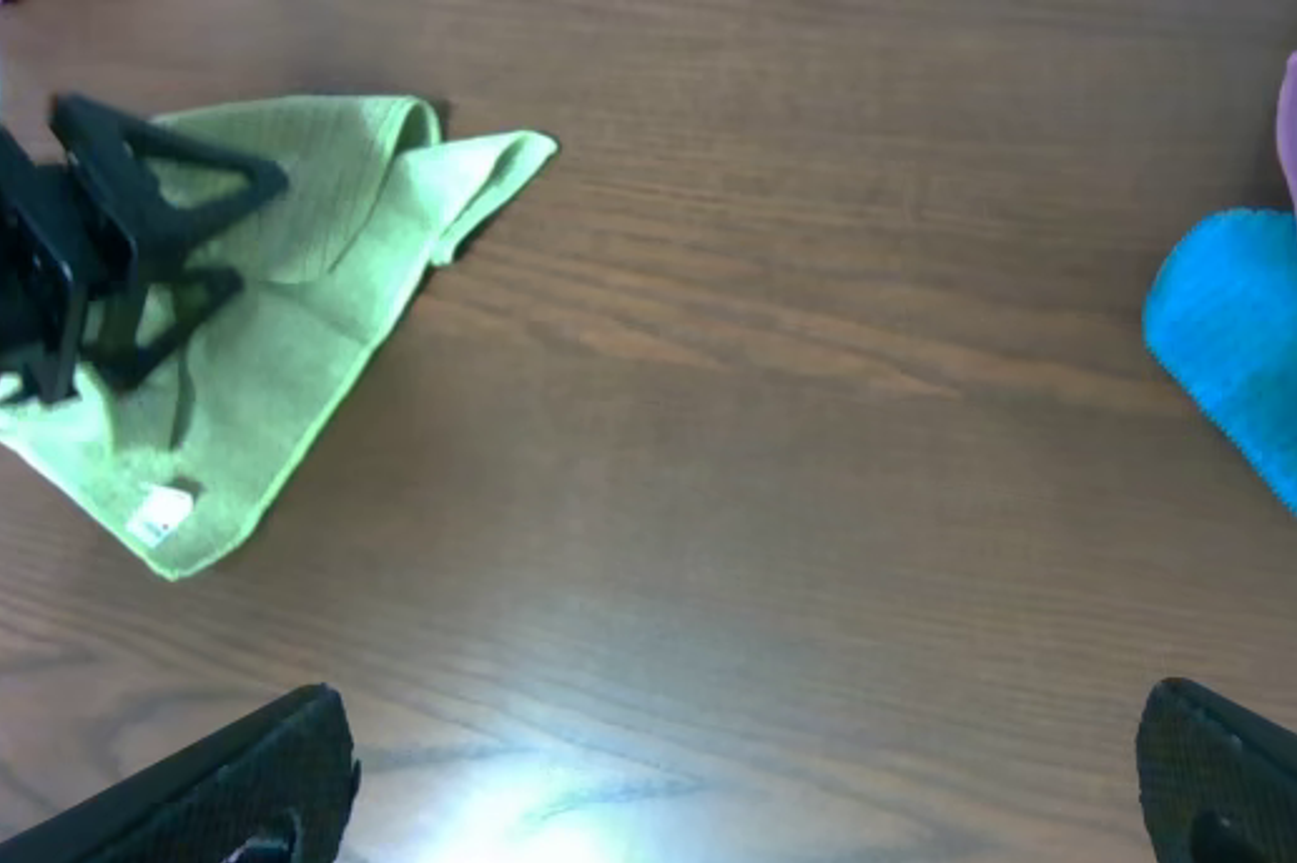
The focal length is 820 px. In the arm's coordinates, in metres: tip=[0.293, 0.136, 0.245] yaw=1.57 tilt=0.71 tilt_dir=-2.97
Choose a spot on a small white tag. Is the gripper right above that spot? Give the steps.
Small white tag: at (164, 513)
Where the gripper would land: (825, 694)
Offset right in the image ≈ -0.324 m
Offset up in the image ≈ 0.084 m
Image right, in the arm's axes = (cos(yaw), sin(yaw)) = (cos(1.57), sin(1.57)) = (0.001, 1.000)
Image up, in the arm's axes = (-sin(yaw), cos(yaw)) = (-1.000, 0.001)
Move = offset right × image right + offset up × image up = -0.324 × (0.001, 1.000) + 0.084 × (-1.000, 0.001) = (-0.084, -0.324) m
Target = tip + move = (0.293, 0.136) + (-0.084, -0.324) = (0.209, -0.188) m
Distance to move = √((-0.084)² + (-0.324)²) = 0.335 m
Lined up (within 0.02 m)? 0.335 ≥ 0.02, so no
